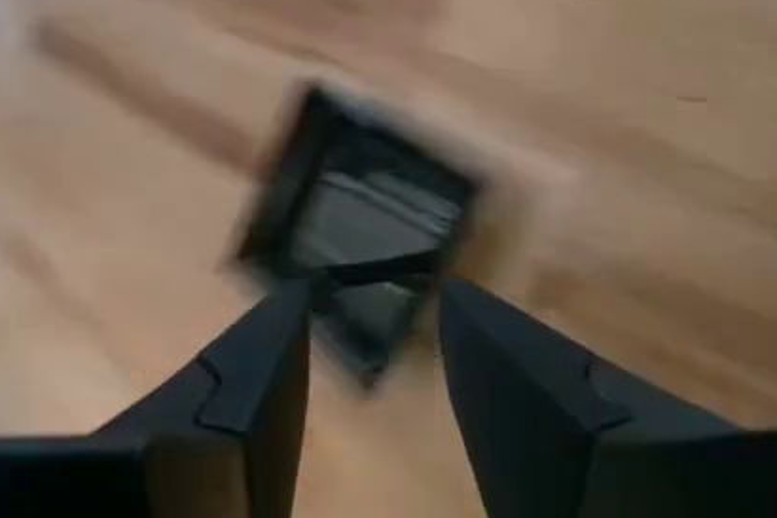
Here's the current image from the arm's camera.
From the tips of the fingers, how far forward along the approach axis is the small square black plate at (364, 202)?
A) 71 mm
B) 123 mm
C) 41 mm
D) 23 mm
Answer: A) 71 mm
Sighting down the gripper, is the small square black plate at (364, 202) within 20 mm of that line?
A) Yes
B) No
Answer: A) Yes
